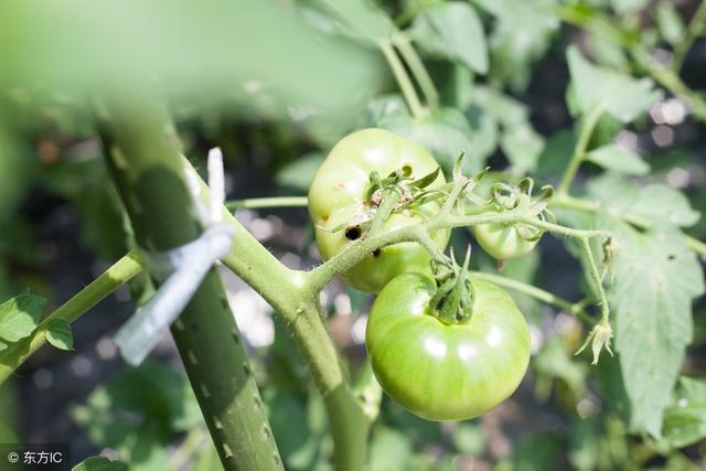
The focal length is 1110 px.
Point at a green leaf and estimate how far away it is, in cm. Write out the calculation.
Pixel: (652, 314)
Endpoints: (650, 434), (652, 231)
Apparent span = √((652 - 650)² + (434 - 231)²) = 203 px
Actual span ≈ 9.5 cm
Distance from the camera = focal length · actual span / apparent span = 1110 · 9.5 / 203 = 51.9 cm
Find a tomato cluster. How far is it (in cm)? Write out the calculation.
Pixel: (410, 288)
Endpoints: (340, 142), (485, 409)
Apparent span = √((485 - 340)² + (409 - 142)²) = 304 px
Actual span ≈ 11.0 cm
Distance from the camera = focal length · actual span / apparent span = 1110 · 11.0 / 304 = 40.2 cm
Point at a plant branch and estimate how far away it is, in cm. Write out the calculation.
Pixel: (417, 235)
Endpoints: (302, 275), (609, 233)
Apparent span = √((609 - 302)² + (275 - 233)²) = 310 px
Actual span ≈ 10.7 cm
Distance from the camera = focal length · actual span / apparent span = 1110 · 10.7 / 310 = 38.3 cm
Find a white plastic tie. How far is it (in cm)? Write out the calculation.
Pixel: (180, 269)
Endpoints: (131, 364), (222, 154)
Apparent span = √((222 - 131)² + (364 - 154)²) = 229 px
Actual span ≈ 6.7 cm
Distance from the camera = focal length · actual span / apparent span = 1110 · 6.7 / 229 = 32.5 cm
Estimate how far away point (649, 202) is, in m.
0.57
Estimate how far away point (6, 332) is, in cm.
40.3
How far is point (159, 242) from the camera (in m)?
0.33
